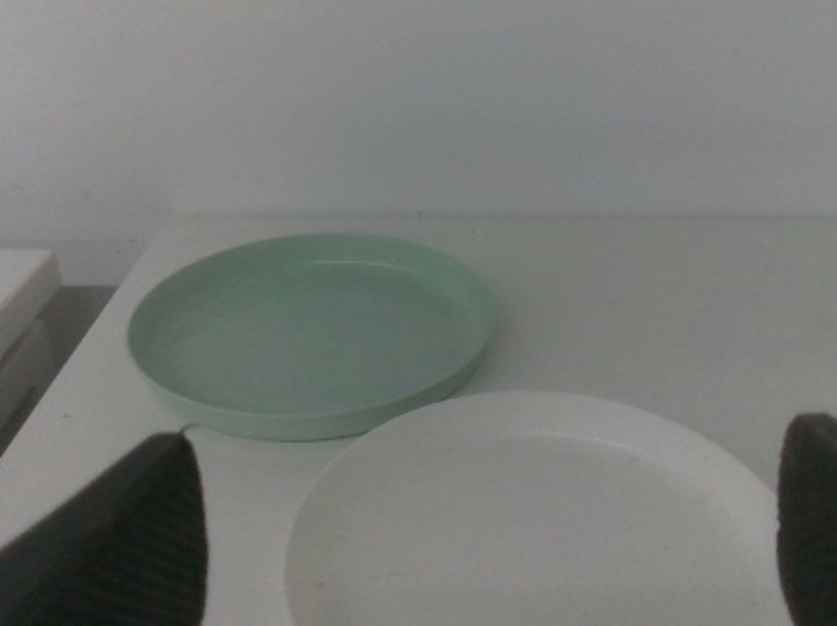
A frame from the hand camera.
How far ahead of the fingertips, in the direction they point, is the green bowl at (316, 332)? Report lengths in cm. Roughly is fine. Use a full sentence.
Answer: Along where the gripper points, the separation between its tips and the green bowl at (316, 332) is 35cm.
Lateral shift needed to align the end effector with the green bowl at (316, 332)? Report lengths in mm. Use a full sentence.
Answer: Taken left-right from the claw, the green bowl at (316, 332) is located 80mm left.
